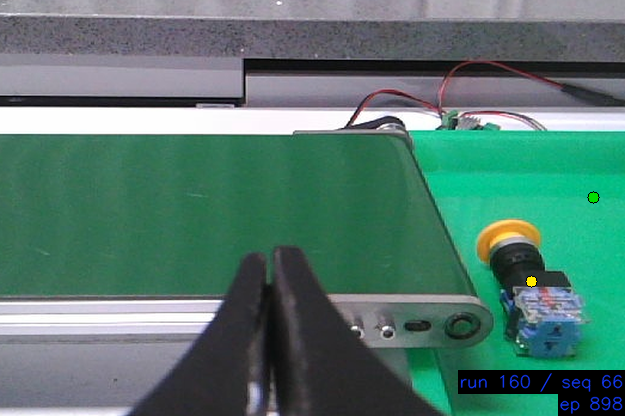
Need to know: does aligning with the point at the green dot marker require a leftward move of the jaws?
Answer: No
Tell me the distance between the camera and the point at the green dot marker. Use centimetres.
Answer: 44.6 centimeters
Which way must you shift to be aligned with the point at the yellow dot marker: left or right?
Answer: Right
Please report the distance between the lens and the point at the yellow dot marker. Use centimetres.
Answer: 32.3 centimeters
